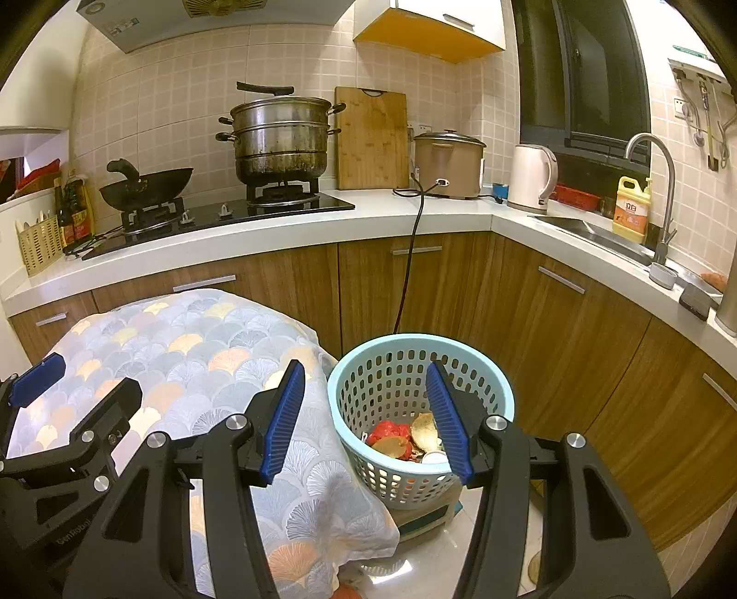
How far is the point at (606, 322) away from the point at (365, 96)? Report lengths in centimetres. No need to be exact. Roughly 113 cm.
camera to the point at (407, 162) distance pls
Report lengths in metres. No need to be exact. Roughly 1.12 m.
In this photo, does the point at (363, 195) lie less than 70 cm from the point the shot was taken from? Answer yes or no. No.
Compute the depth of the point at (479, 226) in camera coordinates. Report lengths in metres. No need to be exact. Roughly 0.72 m.
